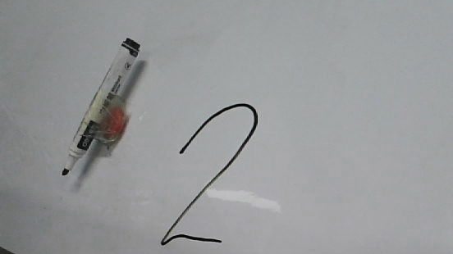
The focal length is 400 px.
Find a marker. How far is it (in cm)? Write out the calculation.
Location: (117, 73)
Opposite edges: (64, 174), (134, 42)
Span in pixels = sqrt((134 - 64)^2 + (174 - 42)^2) = 149 px
Actual span: about 14.2 cm
Depth = focal length * actual span / span in pixels = 400 * 14.2 / 149 = 38.1 cm
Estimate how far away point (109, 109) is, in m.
0.369
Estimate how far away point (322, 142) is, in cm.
28.7
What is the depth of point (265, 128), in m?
0.307
